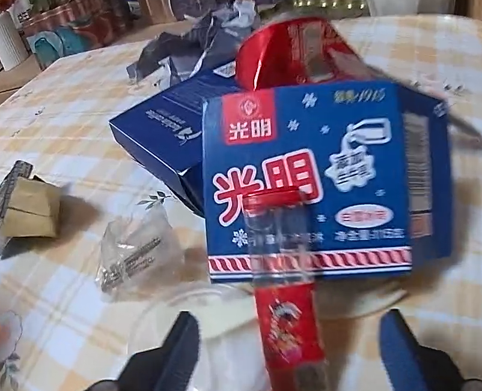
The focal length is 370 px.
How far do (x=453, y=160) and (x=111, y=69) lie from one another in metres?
0.461

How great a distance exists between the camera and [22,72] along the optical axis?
929 millimetres

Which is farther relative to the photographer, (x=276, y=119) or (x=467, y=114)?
(x=467, y=114)

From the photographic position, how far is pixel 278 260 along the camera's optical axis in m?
0.137

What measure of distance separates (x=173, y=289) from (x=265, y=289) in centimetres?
6.8

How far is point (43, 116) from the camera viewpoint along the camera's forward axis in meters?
0.435

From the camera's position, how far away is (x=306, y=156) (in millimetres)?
143

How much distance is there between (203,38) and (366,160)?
0.229m

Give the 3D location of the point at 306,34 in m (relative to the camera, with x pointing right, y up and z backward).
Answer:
(0.036, 0.095, -0.201)

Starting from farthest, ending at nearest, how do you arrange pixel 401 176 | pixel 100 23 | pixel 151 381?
pixel 100 23
pixel 401 176
pixel 151 381

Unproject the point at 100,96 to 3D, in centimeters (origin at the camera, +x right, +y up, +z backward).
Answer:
(-17.4, 12.3, -42.2)

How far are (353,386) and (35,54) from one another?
0.954 m

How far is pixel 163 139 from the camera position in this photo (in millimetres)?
214

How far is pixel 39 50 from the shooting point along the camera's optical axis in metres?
0.744

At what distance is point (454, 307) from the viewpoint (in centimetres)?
14.2

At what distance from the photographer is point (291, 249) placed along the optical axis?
0.136 m
